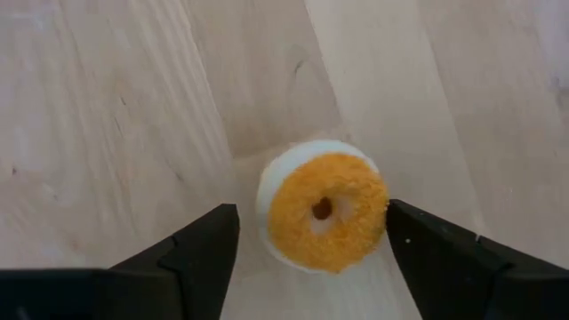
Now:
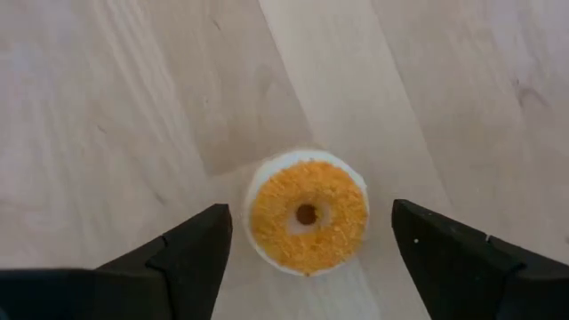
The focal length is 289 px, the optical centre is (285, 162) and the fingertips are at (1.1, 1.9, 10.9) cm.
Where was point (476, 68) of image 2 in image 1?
[515, 64]
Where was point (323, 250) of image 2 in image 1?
[348, 243]
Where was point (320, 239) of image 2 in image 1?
[343, 233]
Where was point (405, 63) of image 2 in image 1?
[444, 57]
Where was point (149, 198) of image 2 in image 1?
[170, 179]
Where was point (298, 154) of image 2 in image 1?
[319, 146]
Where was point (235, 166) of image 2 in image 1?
[261, 149]
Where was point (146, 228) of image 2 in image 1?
[166, 210]
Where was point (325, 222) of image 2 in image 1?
[349, 215]
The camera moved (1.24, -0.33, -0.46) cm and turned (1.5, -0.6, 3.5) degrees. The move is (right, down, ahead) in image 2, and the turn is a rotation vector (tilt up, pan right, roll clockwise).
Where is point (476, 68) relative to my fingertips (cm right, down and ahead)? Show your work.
In image 1: (515, 64)
Lens distortion: small
Without the rotation = (515, 64) rotated by (-1.5, 0.6, -3.5) degrees = (512, 58)
Shift in x = 512 - 476 = 36 px
Pixels from centre = 512 - 285 = 227 px
Depth = (focal length · move right - pixels from centre · move ahead) / shift = (289 · 1.24 - 227 · (-0.46)) / 36 = (358.36 - (-104.42)) / 36 = 462.78 / 36 = 12.9 cm
Right of the camera = (x - centre x) · depth / focal length = (476 - 285) · 12.9 / 289 = 8.5 cm
Down from the camera = (y - centre y) · depth / focal length = (68 - 162) · 12.9 / 289 = -4.2 cm
From the fingertips = (right, down, depth) - fingertips = (8.5, -4.2, 12.9) - (1.1, 1.9, 10.9) = (7.4, -6.1, 2.0) cm
Would closing now pinch that exact spot? no
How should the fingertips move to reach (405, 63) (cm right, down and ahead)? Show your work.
In image 1: (444, 57)
Lens distortion: small
Without the rotation = (444, 57) rotated by (-1.5, 0.6, -3.5) degrees = (440, 55)
Shift in x = 440 - 405 = 35 px
Pixels from centre = 440 - 285 = 155 px
Depth = (focal length · move right - pixels from centre · move ahead) / shift = (289 · 1.24 - 155 · (-0.46)) / 35 = (358.36 - (-71.3)) / 35 = 429.66 / 35 = 12.3 cm
Right of the camera = (x - centre x) · depth / focal length = (405 - 285) · 12.3 / 289 = 5.1 cm
Down from the camera = (y - centre y) · depth / focal length = (63 - 162) · 12.3 / 289 = -4.2 cm
From the fingertips = (right, down, depth) - fingertips = (5.1, -4.2, 12.3) - (1.1, 1.9, 10.9) = (4.0, -6.1, 1.4) cm
Would closing now pinch that exact spot? no
